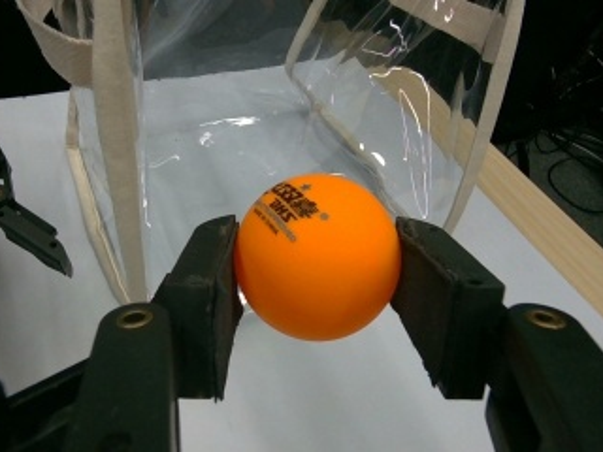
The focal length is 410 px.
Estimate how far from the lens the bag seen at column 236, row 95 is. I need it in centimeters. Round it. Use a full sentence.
From the viewpoint of this photo, the bag seen at column 236, row 95 is 43 cm away.
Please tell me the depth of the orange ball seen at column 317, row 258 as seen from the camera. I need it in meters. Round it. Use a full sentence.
The depth of the orange ball seen at column 317, row 258 is 0.07 m.
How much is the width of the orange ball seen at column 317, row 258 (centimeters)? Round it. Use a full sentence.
The breadth of the orange ball seen at column 317, row 258 is about 3 cm.
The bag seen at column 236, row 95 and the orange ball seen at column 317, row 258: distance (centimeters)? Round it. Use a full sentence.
Measured in 3D, the distance from the bag seen at column 236, row 95 to the orange ball seen at column 317, row 258 is 39 cm.
